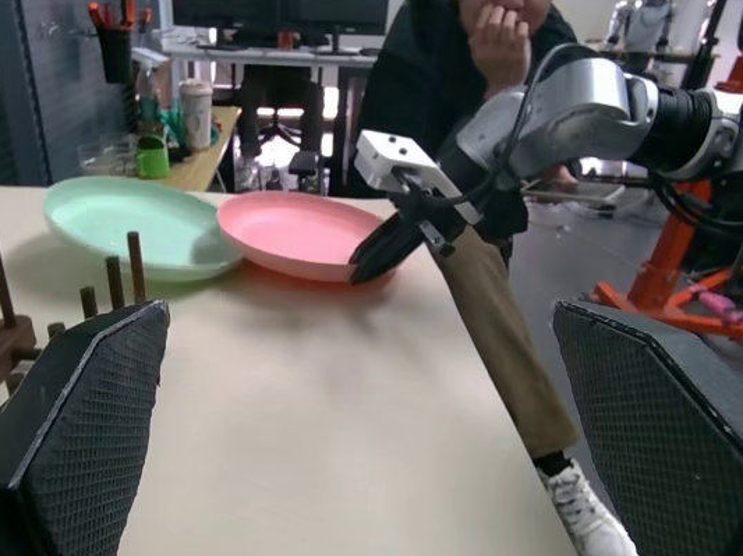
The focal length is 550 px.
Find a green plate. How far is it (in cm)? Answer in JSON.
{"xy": [193, 237], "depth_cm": 57.1}
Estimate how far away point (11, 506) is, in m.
0.056
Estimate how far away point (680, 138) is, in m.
0.408
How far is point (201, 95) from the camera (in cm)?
109.6
